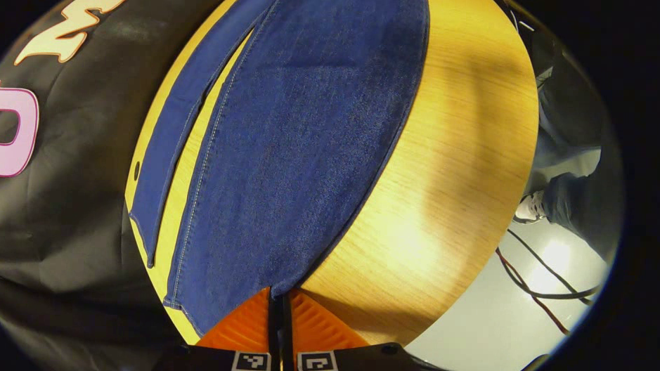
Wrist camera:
Operator: Of the two, point x=193, y=348 and point x=141, y=150, which is closest to the camera?
1. point x=141, y=150
2. point x=193, y=348
Robot: 2.
Operator: Is point x=100, y=160 or is point x=472, y=160 the farther one from the camera?
1. point x=100, y=160
2. point x=472, y=160
Robot: 1.
Operator: What's the straight distance from point x=472, y=160 over to point x=100, y=160?
1. 354 millimetres
2. 763 millimetres
Robot: 2.
Operator: Figure out whether point x=322, y=190 or point x=468, y=271 is nearer the camera.
1. point x=468, y=271
2. point x=322, y=190
Robot: 1.
